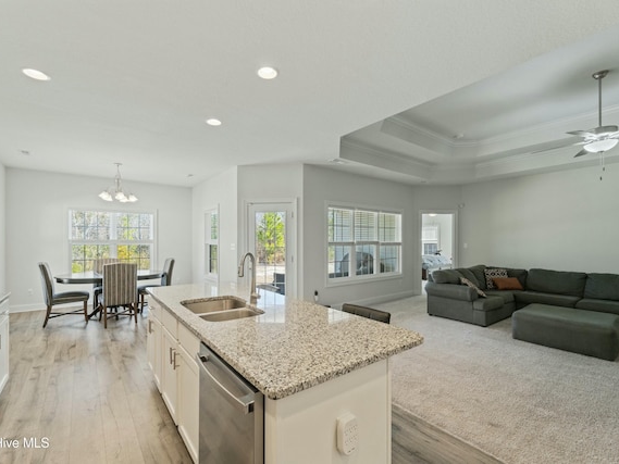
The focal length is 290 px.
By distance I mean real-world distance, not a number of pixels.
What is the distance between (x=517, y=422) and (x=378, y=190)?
4745 mm

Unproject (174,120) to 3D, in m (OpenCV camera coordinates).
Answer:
(-1.47, -1.22, 3.14)

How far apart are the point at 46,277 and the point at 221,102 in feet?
13.3

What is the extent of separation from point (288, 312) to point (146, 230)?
6.04 meters

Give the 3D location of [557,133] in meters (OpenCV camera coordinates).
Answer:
(3.78, -1.52, 4.67)

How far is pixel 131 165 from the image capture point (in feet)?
16.7

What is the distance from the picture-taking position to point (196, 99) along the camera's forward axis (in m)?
2.68

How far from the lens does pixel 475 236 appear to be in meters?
6.91

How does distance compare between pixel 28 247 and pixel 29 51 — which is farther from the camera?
pixel 28 247

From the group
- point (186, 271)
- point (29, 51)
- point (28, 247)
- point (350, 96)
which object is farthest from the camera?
point (186, 271)

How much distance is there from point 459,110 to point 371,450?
4251mm

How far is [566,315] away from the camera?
3767 millimetres

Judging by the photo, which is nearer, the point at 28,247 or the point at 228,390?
the point at 228,390

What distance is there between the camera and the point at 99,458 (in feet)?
5.93

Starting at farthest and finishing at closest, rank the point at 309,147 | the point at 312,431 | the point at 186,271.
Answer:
the point at 186,271 > the point at 309,147 > the point at 312,431

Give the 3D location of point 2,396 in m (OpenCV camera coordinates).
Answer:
(-2.64, 1.41, 2.43)

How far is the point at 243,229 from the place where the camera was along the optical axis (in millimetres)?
5147

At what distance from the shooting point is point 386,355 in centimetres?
131

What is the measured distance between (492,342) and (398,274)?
2976 mm

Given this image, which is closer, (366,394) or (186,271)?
(366,394)

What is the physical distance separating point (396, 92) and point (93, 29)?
7.42 feet

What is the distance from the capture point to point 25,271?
5303 mm

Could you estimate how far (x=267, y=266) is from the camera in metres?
5.22
